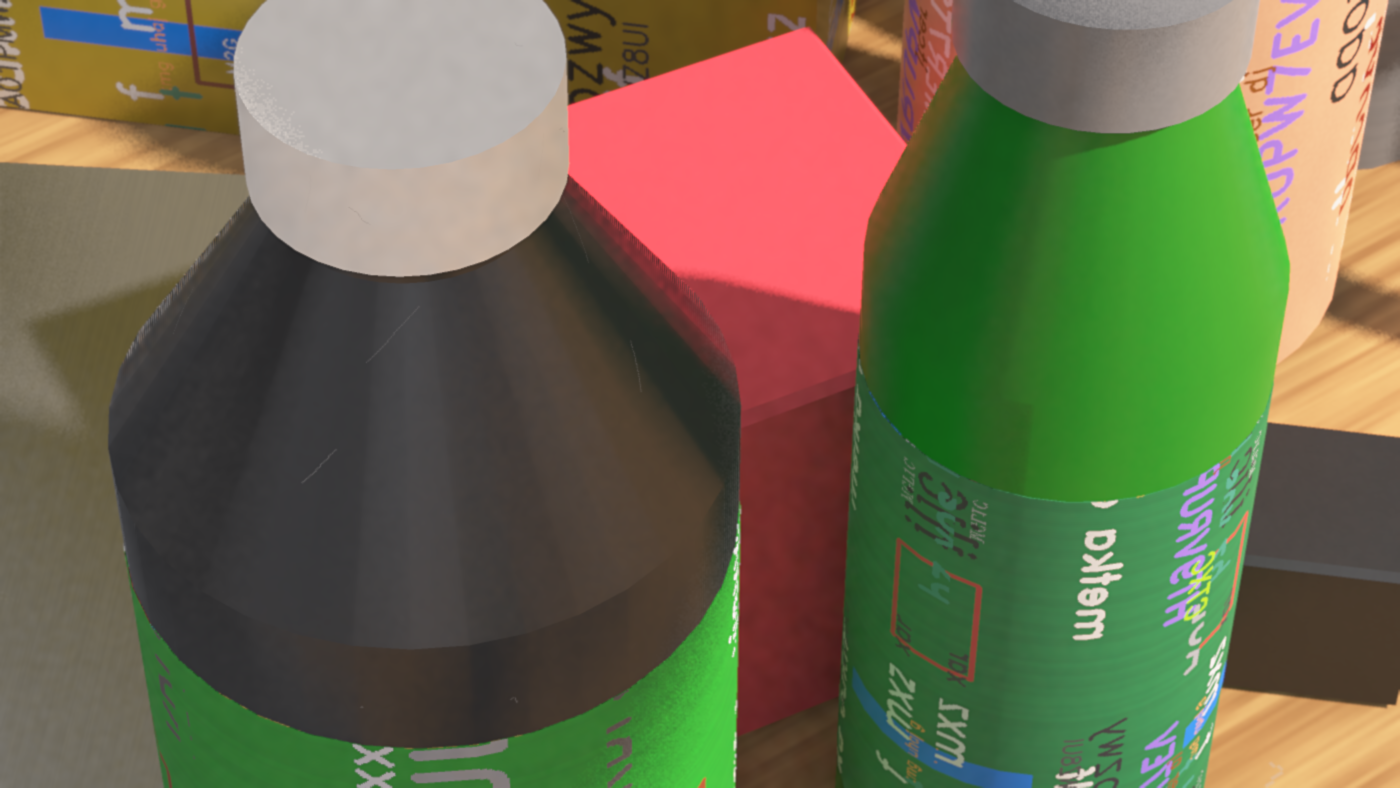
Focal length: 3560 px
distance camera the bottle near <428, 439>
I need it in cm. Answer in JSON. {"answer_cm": 32.8}
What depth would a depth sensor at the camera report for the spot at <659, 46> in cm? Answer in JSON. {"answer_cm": 50.9}
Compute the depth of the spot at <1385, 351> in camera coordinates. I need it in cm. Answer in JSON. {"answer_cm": 50.7}
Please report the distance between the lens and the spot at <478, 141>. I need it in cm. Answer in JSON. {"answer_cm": 31.4}
